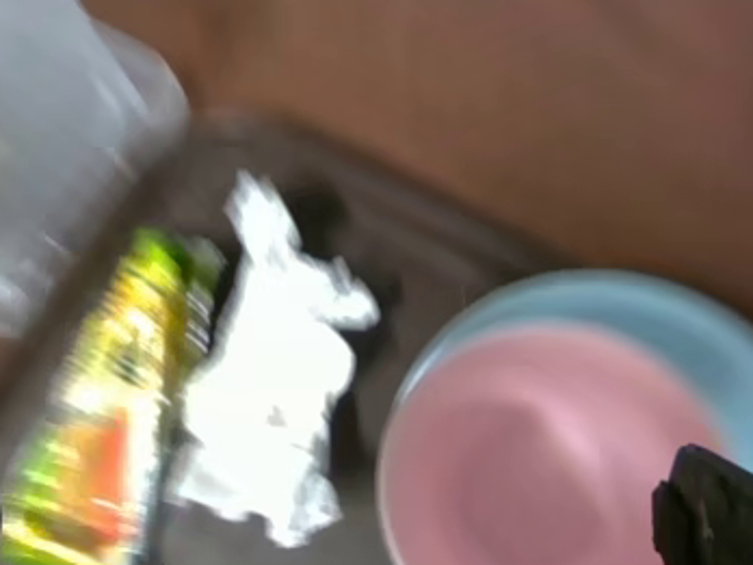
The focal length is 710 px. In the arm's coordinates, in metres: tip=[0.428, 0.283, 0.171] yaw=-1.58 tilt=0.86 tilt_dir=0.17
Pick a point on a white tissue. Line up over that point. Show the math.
White tissue: pixel (267, 388)
Spot straight below the gripper: (399, 540)
Offset right in the picture ≈ -0.047 m
Offset up in the picture ≈ 0.051 m
Picture right, in the arm's axes = (cos(yaw), sin(yaw)) = (cos(-1.58), sin(-1.58)) = (-0.009, -1.000)
Picture up, in the arm's axes = (-sin(yaw), cos(yaw)) = (1.000, -0.009)
Move = offset right × picture right + offset up × picture up = -0.047 × (-0.009, -1.000) + 0.051 × (1.000, -0.009) = (0.051, 0.047) m
Target = tip + move = (0.428, 0.283) + (0.051, 0.047) = (0.479, 0.330) m
Length of the move = √(0.051² + 0.047²) = 0.069 m
Lined up already (within 0.02 m)? 0.069 ≥ 0.02, so no
